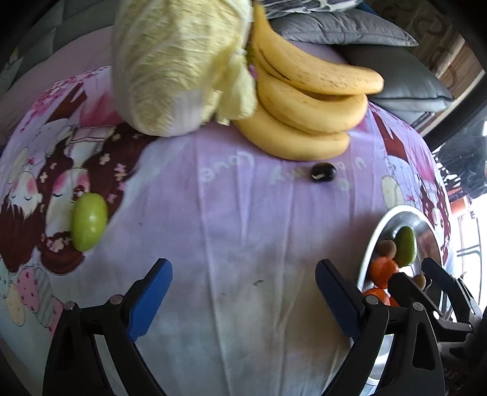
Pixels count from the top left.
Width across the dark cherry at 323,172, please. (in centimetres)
2.0 cm
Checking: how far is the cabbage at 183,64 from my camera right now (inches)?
3.2 in
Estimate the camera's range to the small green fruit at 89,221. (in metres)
0.116 m
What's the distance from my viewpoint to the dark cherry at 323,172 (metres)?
0.173 m
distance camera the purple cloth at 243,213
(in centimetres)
16.3 cm
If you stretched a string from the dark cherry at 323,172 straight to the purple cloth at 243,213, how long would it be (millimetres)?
91 mm
